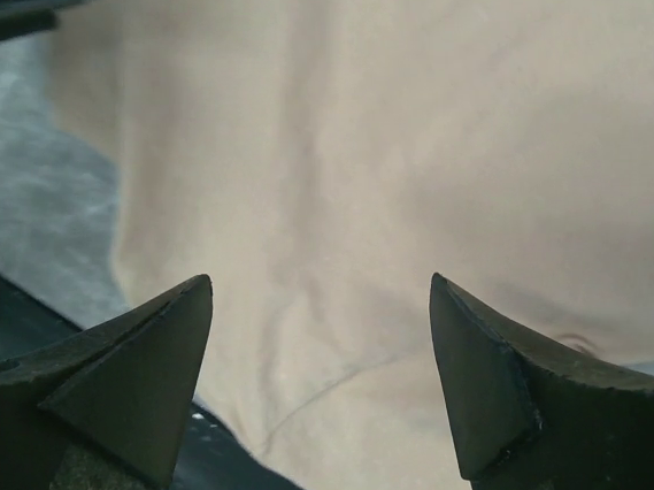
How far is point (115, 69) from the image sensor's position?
293 mm

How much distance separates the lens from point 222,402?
316 millimetres

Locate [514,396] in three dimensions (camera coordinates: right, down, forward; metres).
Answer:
(0.032, 0.026, 0.077)

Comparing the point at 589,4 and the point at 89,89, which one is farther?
the point at 89,89

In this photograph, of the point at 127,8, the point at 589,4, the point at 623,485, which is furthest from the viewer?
the point at 127,8

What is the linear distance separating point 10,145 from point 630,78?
0.40 m

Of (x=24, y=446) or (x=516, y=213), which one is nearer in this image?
(x=24, y=446)

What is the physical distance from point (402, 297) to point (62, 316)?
0.883 feet

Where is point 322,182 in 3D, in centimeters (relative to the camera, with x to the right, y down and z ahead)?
(-0.3, -3.6, 25.9)

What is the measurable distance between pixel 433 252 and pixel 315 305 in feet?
0.26

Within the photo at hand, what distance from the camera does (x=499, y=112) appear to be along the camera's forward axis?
0.22 meters

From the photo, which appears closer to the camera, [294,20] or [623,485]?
[623,485]

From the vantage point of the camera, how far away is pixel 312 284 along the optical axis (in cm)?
27.4

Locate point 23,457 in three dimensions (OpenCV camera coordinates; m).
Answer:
(-0.042, 0.029, 0.064)

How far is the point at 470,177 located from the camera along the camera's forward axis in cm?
23.0

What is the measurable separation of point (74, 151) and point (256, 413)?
22.3 cm

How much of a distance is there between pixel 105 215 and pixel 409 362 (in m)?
0.23

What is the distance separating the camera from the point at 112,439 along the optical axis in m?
0.09

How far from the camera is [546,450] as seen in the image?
0.216ft

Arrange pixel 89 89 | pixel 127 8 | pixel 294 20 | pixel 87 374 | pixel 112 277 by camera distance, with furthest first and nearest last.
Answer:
pixel 112 277 > pixel 89 89 > pixel 127 8 > pixel 294 20 > pixel 87 374

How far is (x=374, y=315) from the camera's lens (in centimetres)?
26.4

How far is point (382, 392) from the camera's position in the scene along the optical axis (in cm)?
27.2
